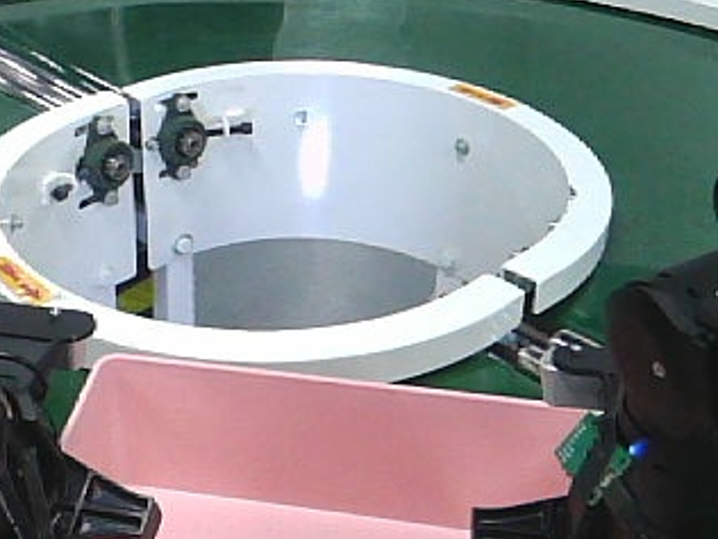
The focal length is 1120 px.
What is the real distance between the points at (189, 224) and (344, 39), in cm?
37.4
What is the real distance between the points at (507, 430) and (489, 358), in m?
0.208
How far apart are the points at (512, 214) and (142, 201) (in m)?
0.434
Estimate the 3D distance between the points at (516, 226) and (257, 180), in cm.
33.3
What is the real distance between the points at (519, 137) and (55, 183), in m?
0.502
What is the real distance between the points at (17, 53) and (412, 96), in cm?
56.9
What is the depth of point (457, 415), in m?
0.683
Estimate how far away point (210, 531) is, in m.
0.715
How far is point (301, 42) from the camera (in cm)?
156.5
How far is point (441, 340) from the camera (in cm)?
85.3
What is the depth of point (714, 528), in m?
0.461
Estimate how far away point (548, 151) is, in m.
1.160
